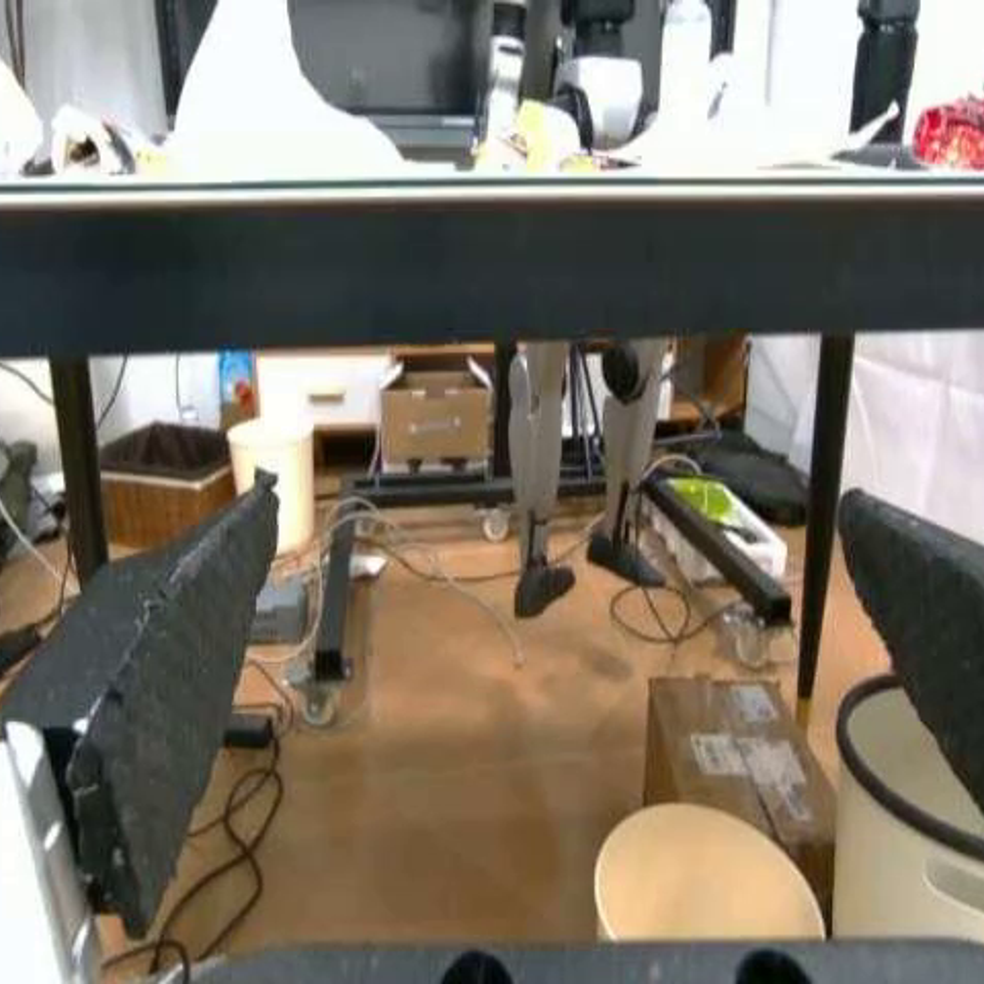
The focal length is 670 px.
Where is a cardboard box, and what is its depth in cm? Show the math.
Location: (433, 411)
Edges: (382, 417), (488, 417)
Size in pixels = 488 - 382 = 106 px
Physical size ~ 34.7 cm
Distance = focal length * physical size / size in pixels = 670 * 34.7 / 106 = 219.3 cm
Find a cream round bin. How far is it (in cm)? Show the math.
Location: (683, 872)
Edges: (595, 873), (796, 870)
Size in pixels = sqrt((796 - 595)**2 + (873 - 870)**2) = 201 px
Physical size ~ 21.4 cm
Distance = focal length * physical size / size in pixels = 670 * 21.4 / 201 = 71.3 cm
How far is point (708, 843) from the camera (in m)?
0.770
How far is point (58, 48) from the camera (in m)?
2.255
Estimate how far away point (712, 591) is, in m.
1.780
